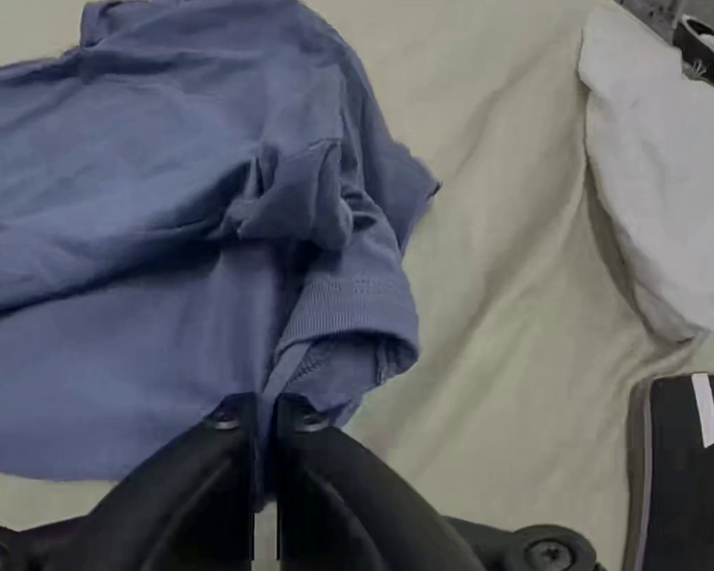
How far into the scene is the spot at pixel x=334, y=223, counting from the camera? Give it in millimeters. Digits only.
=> 130
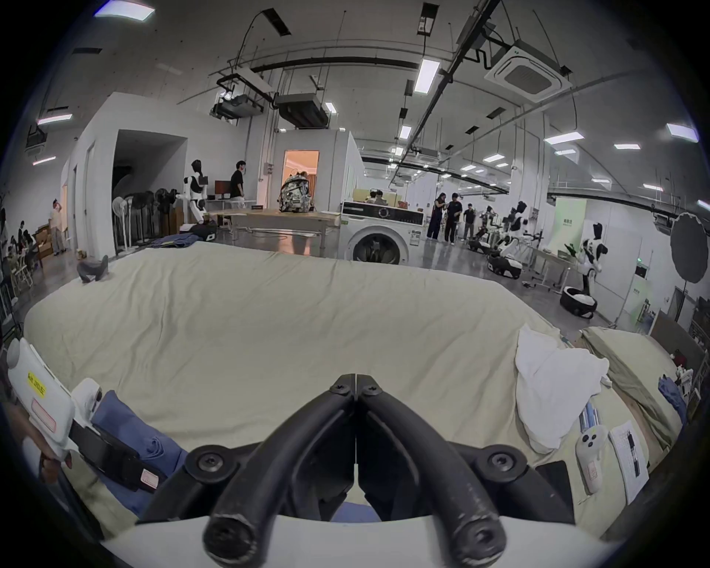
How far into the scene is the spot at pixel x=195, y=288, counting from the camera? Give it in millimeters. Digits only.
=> 532
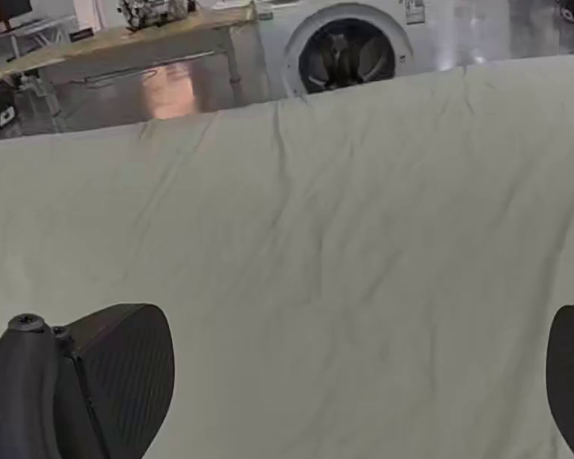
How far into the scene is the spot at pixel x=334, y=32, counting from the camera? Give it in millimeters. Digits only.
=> 1384
